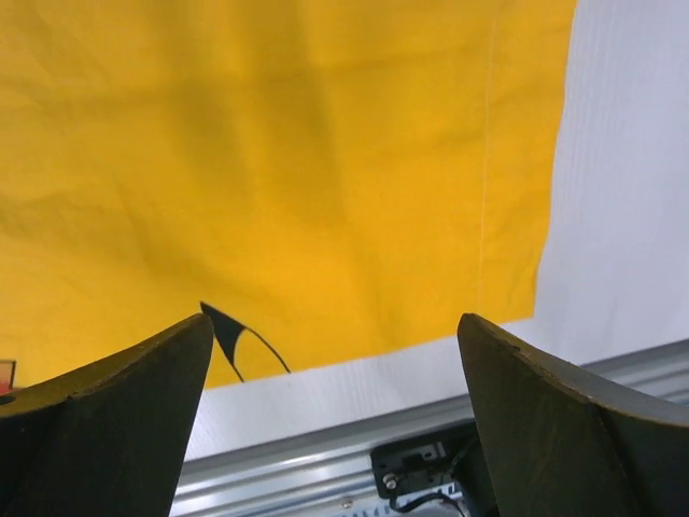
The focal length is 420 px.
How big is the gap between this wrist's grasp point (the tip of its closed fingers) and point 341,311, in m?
0.127

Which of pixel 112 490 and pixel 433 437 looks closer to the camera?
pixel 112 490

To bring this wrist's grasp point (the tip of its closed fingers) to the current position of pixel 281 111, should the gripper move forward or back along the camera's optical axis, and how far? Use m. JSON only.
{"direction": "forward", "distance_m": 0.054}

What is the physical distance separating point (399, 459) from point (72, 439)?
0.345 metres

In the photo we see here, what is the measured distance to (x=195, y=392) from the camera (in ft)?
0.430

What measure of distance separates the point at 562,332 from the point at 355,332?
0.166 metres

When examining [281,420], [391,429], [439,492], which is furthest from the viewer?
[439,492]

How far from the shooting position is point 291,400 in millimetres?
317

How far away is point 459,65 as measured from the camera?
0.205 m

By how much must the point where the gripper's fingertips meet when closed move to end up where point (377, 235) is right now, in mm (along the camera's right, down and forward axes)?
(23, -36, 100)

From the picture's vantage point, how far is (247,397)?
0.307 meters

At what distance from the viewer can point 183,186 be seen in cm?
21.4

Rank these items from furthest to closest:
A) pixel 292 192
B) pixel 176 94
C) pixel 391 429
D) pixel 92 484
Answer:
pixel 391 429
pixel 292 192
pixel 176 94
pixel 92 484

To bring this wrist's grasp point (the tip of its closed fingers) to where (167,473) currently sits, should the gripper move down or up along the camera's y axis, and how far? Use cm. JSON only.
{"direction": "down", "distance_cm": 3.6}

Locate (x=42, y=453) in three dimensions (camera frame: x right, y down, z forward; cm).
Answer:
(-4.7, 3.0, 6.4)

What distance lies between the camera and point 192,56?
185mm

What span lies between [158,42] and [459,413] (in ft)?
1.111

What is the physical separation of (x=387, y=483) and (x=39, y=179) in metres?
0.358

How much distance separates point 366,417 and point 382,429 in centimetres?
2.5

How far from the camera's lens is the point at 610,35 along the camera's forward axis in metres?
0.211

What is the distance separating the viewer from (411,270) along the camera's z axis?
26.7 centimetres

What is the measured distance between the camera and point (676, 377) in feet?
1.270

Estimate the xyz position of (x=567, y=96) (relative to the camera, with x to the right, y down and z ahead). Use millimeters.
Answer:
(120, -89, 225)

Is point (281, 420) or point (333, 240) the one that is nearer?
point (333, 240)

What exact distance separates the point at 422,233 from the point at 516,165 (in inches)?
2.57

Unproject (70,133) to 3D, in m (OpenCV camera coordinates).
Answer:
(-0.127, -0.060, 0.193)

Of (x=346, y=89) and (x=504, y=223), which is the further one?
(x=504, y=223)
